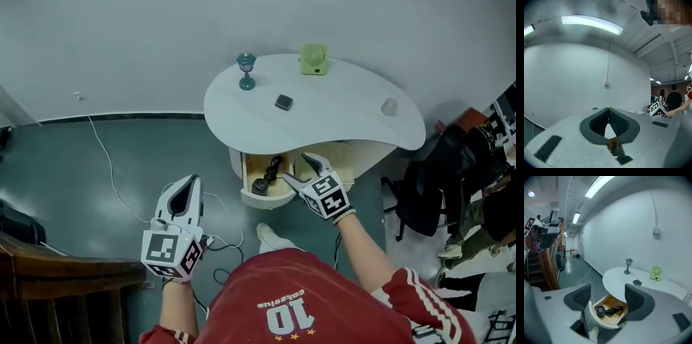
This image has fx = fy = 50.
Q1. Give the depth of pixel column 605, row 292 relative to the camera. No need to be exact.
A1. 1128 mm

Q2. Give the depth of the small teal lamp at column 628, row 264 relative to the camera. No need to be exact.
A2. 544 mm

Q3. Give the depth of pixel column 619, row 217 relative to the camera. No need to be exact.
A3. 820 mm

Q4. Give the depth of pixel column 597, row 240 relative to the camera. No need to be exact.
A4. 1525 mm

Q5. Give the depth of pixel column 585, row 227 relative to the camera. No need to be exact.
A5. 2227 mm

